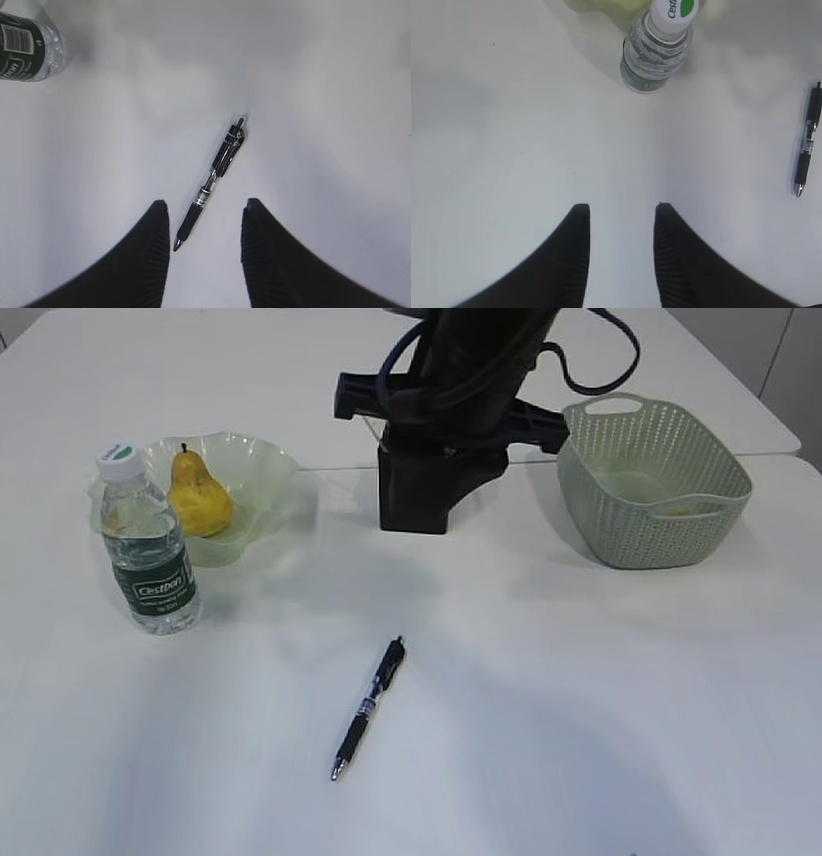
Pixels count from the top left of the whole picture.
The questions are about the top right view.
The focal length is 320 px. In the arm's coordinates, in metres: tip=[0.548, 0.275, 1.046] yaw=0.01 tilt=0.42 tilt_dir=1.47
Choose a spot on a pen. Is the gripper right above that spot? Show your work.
Pen: pixel (808, 144)
Going straight down, the gripper lands at: (608, 183)
Gap right in the image ≈ 0.251 m
Gap up in the image ≈ 0.050 m
Image right, in the arm's axes = (cos(yaw), sin(yaw)) = (cos(0.01), sin(0.01)) = (1.000, 0.010)
Image up, in the arm's axes = (-sin(yaw), cos(yaw)) = (-0.010, 1.000)
Move = gap right × image right + gap up × image up = 0.251 × (1.000, 0.010) + 0.050 × (-0.010, 1.000) = (0.251, 0.053) m
Target = tip + move = (0.548, 0.275) + (0.251, 0.053) = (0.799, 0.328) m
Distance to move = √(0.251² + 0.053²) = 0.257 m
Lined up (within 0.02 m)? 0.257 ≥ 0.02, so no
